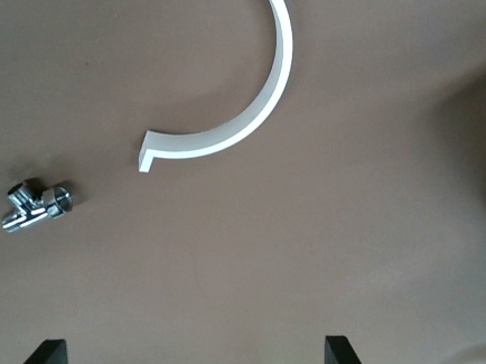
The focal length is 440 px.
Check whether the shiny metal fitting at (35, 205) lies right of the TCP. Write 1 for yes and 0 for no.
0
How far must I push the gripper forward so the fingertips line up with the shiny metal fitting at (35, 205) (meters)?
0.196 meters.
